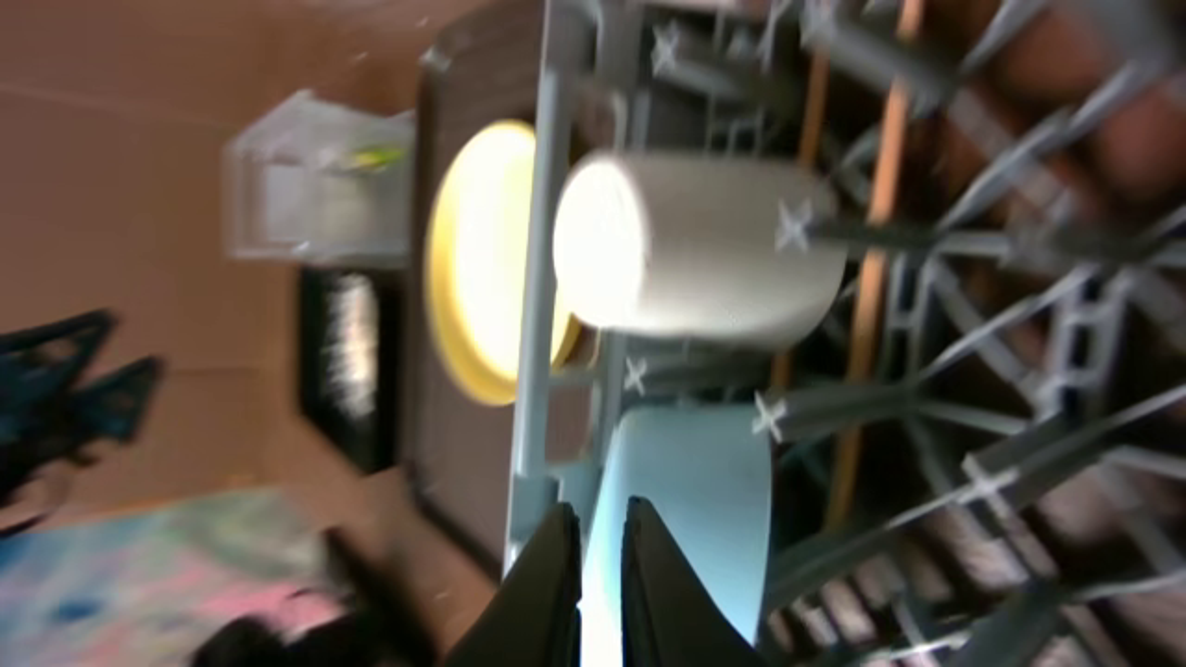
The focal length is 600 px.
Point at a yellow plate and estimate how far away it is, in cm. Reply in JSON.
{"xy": [475, 269], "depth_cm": 45.6}
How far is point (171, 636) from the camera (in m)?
0.992
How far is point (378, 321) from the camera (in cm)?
56.5
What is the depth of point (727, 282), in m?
0.191
